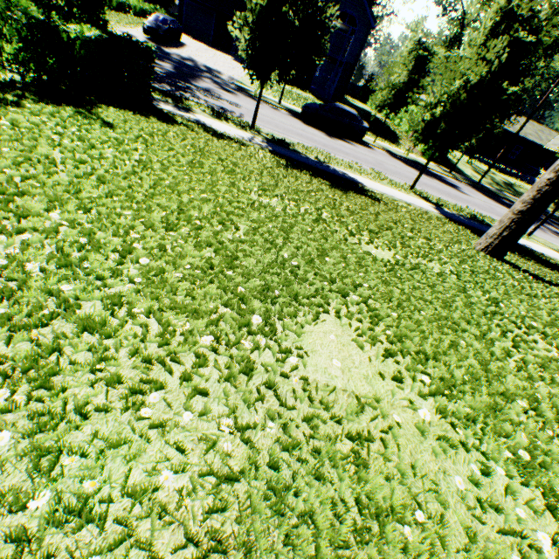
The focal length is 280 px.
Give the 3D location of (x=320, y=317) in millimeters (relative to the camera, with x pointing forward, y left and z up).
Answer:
(2881, -419, -392)

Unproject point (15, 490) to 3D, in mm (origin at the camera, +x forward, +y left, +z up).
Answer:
(1174, 1110, -886)

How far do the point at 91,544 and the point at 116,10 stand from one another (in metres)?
51.0

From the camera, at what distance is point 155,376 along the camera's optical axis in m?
1.83

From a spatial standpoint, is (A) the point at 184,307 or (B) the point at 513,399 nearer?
(A) the point at 184,307

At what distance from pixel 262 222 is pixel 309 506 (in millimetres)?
3668

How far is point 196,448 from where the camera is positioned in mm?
1581

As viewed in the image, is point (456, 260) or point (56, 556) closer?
point (56, 556)

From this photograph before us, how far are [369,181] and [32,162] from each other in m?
11.6

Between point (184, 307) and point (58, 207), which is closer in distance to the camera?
point (184, 307)

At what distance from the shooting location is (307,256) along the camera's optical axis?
153 inches

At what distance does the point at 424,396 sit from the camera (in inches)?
96.3

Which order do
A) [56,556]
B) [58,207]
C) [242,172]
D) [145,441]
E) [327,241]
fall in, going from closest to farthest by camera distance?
[56,556] < [145,441] < [58,207] < [327,241] < [242,172]

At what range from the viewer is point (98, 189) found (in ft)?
11.6

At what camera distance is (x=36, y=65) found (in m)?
6.36

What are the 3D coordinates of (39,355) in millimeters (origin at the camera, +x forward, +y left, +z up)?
(1646, 1412, -450)

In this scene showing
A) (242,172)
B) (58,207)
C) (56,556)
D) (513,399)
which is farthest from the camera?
(242,172)

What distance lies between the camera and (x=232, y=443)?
1.67 meters

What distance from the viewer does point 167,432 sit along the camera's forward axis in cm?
158

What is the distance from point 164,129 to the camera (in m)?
7.87

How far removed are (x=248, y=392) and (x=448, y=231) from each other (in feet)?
32.7

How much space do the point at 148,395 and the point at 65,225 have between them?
208cm

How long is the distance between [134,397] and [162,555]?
2.54ft
